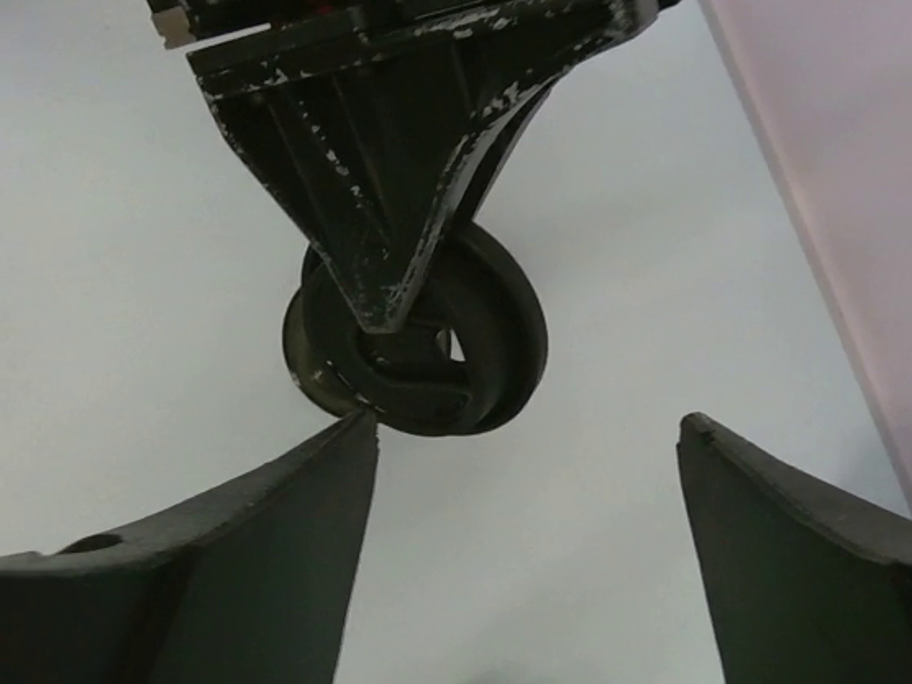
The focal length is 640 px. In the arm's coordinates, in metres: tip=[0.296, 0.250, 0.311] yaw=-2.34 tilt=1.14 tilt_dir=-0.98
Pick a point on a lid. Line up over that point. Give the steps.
Lid: pixel (484, 340)
Where the gripper would land: (344, 466)
Error right in the image ≈ 0.005 m
Error up in the image ≈ 0.030 m
Image right, in the arm's axes = (cos(yaw), sin(yaw)) = (cos(-2.34), sin(-2.34)) = (-0.696, -0.718)
Image up, in the arm's axes = (-sin(yaw), cos(yaw)) = (0.718, -0.696)
Move = error right × image right + error up × image up = 0.005 × (-0.696, -0.718) + 0.030 × (0.718, -0.696) = (0.018, -0.024) m
New position = tip + move = (0.296, 0.250) + (0.018, -0.024) = (0.314, 0.226) m
Length of the move = √(0.018² + (-0.024)²) = 0.030 m
Lined up before the move (within 0.02 m)? 0.030 ≥ 0.02, so no
